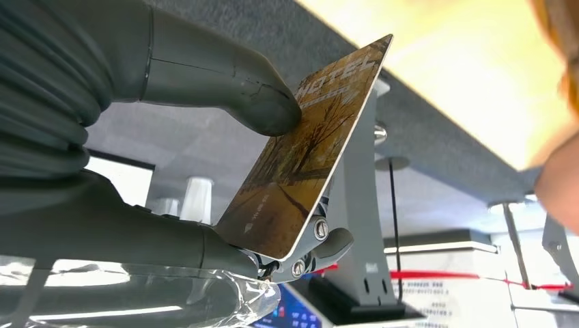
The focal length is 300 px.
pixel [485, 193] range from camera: 9.8 ft.
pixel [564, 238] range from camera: 8.5 ft.
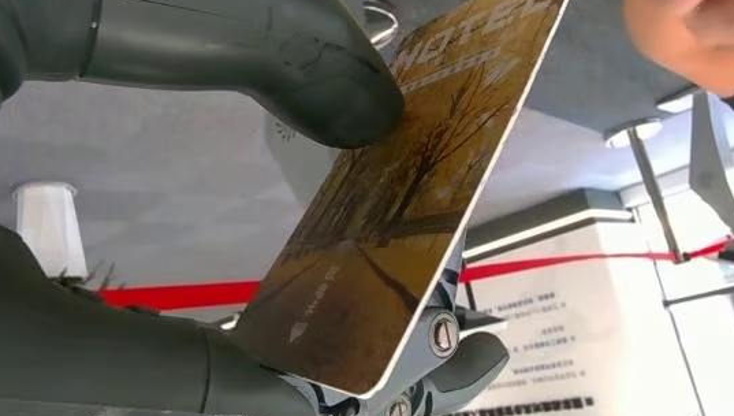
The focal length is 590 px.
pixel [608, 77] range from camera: 9.3 ft.
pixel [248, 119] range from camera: 7.9 ft.
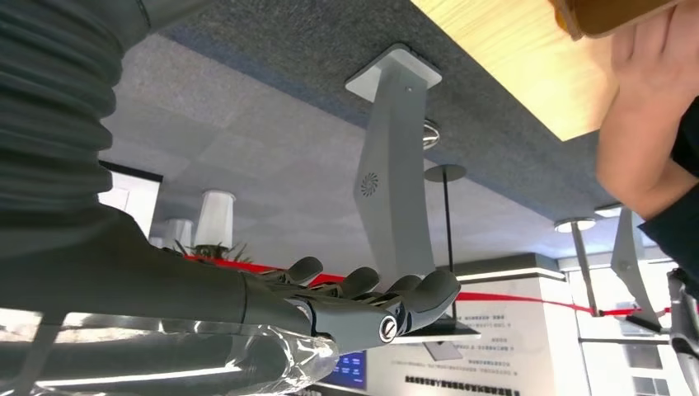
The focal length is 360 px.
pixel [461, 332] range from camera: 3.7 ft.
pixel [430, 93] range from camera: 5.3 ft.
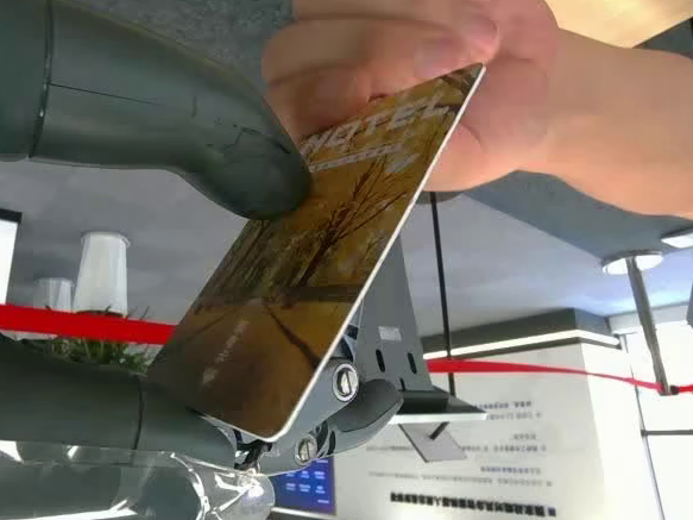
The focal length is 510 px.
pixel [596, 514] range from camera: 13.9 ft.
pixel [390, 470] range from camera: 17.7 ft.
